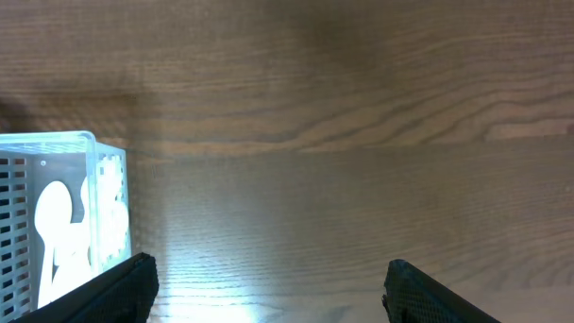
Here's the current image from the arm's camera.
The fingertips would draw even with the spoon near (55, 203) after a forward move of 8.4 inches.
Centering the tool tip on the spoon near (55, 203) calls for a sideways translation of 9.3 inches left.
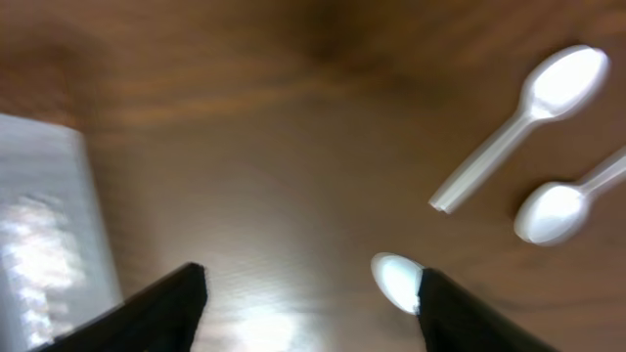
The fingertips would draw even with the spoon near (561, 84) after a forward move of 7.6 inches.
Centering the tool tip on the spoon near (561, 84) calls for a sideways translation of 8.0 inches right.
